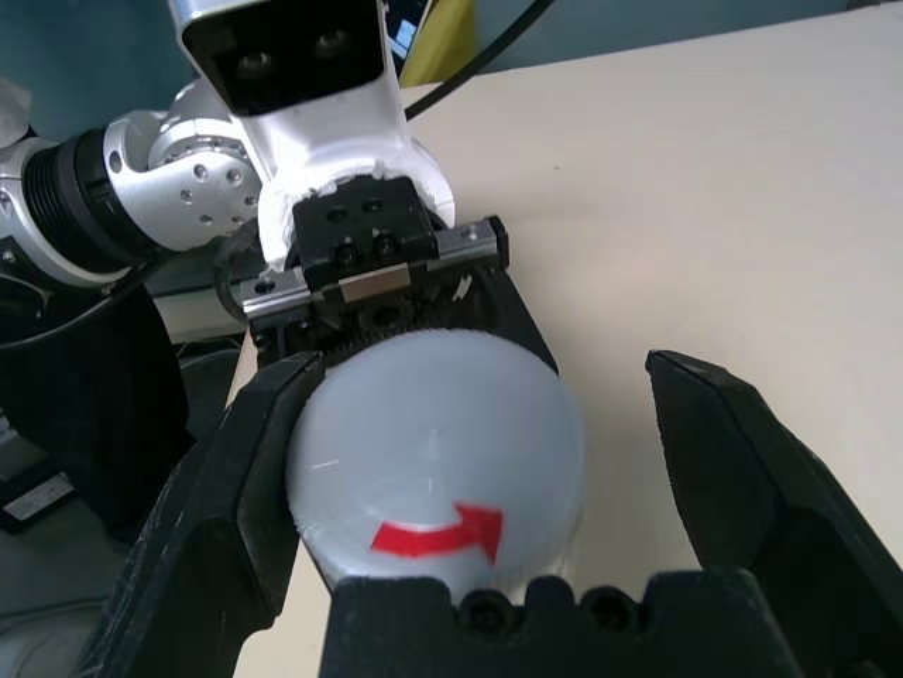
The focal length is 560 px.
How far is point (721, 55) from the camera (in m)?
0.55
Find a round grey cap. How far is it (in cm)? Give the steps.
Pixel: (438, 454)
Edge pixels: (287, 466), (586, 466)
Apparent size = 586 − 287 = 299 px
Real size ≈ 5.0 cm
Distance from the camera = focal length × real size / apparent size = 560 × 5.0 / 299 = 9.4 cm
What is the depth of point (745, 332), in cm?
29.9
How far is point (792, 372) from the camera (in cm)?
27.6
